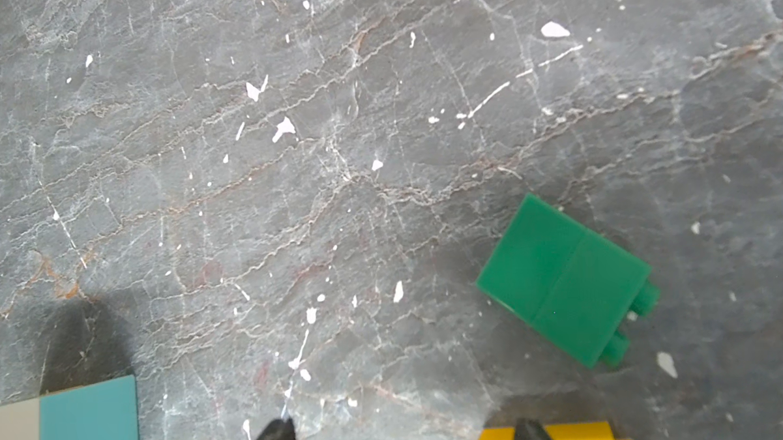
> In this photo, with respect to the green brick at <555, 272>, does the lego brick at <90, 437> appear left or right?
left
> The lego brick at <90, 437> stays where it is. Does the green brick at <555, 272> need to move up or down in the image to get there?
down
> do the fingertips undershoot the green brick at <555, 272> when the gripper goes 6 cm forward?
no
